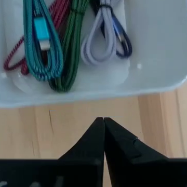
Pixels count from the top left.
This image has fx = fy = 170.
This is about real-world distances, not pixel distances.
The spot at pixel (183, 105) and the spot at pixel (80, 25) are 15.2 cm apart.
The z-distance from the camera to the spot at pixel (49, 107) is 16.7 cm.
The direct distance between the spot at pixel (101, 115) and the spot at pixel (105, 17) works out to 9.7 cm.
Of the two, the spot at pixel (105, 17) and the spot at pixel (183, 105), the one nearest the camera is the spot at pixel (105, 17).
